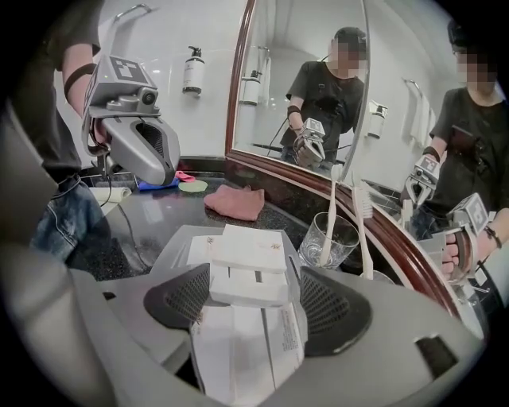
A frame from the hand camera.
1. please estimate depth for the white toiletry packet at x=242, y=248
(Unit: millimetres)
That's 147 mm.
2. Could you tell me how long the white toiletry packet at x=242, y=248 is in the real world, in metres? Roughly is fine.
Probably 0.09 m.
